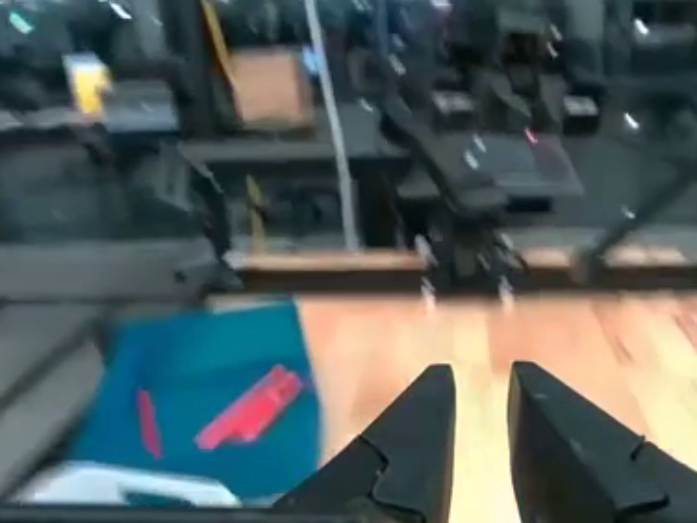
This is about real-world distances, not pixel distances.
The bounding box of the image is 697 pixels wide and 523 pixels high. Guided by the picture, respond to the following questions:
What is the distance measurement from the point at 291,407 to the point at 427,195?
0.610 metres

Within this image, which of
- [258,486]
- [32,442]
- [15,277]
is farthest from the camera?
[15,277]

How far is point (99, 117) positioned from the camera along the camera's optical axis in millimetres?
2010

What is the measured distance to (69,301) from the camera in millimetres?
3059

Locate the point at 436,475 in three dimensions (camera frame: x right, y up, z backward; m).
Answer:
(0.010, -0.024, -0.065)

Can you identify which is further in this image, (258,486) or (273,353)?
(273,353)

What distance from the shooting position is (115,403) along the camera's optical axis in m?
0.580

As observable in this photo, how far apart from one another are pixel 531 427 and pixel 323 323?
27.45 inches

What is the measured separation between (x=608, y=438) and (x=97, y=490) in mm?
444

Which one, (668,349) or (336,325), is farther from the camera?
(336,325)

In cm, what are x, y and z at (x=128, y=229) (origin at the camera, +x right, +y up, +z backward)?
(-124.6, 18.2, -364.8)

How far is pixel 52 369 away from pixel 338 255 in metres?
1.869

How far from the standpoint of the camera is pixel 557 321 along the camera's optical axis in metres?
0.727

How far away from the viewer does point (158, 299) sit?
9.755ft

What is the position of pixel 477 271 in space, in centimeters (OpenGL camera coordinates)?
(18.2, -1.4, -82.7)

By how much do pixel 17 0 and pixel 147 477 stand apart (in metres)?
3.370

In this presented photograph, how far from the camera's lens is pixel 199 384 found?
662 mm

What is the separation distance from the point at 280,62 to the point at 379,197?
1.350 feet

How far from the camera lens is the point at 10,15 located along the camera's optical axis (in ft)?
10.354

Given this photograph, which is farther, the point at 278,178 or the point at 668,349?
the point at 278,178

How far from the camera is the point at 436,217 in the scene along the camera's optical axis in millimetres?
833

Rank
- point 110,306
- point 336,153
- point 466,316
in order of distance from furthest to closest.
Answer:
point 110,306, point 336,153, point 466,316

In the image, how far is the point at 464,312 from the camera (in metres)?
0.772
